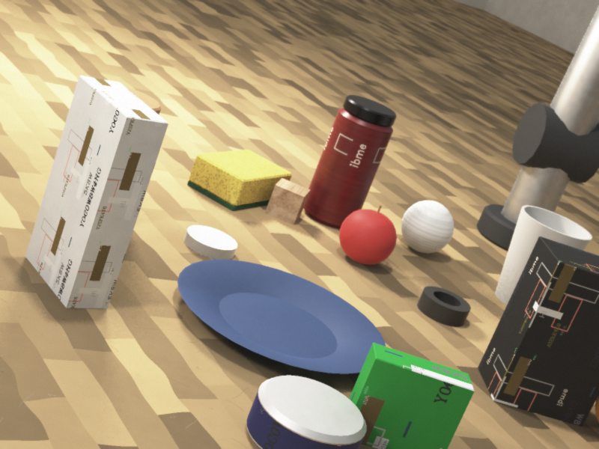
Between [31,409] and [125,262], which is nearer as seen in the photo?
[31,409]

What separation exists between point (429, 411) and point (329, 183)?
0.500 metres

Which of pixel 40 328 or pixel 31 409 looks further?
pixel 40 328

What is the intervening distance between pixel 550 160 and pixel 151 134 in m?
0.761

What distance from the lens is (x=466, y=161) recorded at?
1916 mm

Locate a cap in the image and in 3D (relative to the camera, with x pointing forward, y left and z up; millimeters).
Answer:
(210, 242), at (1070, 89, -18)

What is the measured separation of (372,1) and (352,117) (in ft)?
8.886

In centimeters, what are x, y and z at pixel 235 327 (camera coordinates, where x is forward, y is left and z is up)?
(92.8, 5.6, -9.0)

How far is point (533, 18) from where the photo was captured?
5138 mm

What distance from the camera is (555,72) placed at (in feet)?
12.645

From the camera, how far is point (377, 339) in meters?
0.985

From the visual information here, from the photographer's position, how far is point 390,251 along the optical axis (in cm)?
119.5

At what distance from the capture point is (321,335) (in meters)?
0.977

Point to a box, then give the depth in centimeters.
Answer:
(549,337), 96.8 centimeters

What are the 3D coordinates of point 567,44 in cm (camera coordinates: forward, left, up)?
(495.5, -125.2, 84.0)

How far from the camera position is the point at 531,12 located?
16.893 feet

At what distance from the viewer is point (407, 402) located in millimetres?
813

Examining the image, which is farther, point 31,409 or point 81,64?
point 81,64

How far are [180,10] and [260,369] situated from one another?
1554mm
